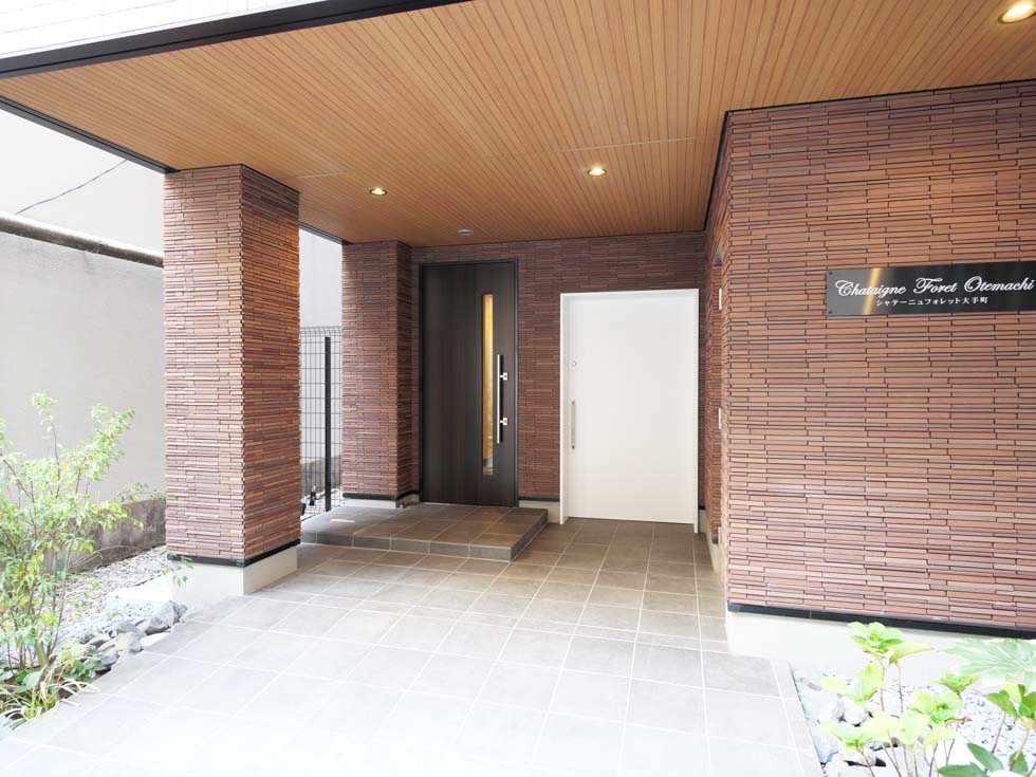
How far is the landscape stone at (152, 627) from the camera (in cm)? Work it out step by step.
Endpoints: (140, 631), (168, 624)
True size ≈ 15.6 cm
Size in pixels = √((168 - 140)² + (631 - 624)²) = 29 px
Focal length ≈ 600 px
Depth = focal length × true size / size in pixels = 600 × 15.6 / 29 = 322.8 cm
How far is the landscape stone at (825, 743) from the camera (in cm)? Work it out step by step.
Endpoints: (812, 723), (826, 763)
True size ≈ 15.4 cm
Size in pixels = √((826 - 812)² + (763 - 723)²) = 42 px
Depth = focal length × true size / size in pixels = 600 × 15.4 / 42 = 220.0 cm
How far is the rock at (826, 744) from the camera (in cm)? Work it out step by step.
Endpoints: (814, 725), (827, 762)
True size ≈ 14.6 cm
Size in pixels = √((827 - 814)² + (762 - 725)²) = 39 px
Depth = focal length × true size / size in pixels = 600 × 14.6 / 39 = 224.6 cm
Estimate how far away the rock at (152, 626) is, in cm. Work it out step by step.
Endpoints: (140, 631), (169, 624)
True size ≈ 15.5 cm
Size in pixels = √((169 - 140)² + (631 - 624)²) = 30 px
Depth = focal length × true size / size in pixels = 600 × 15.5 / 30 = 310.0 cm
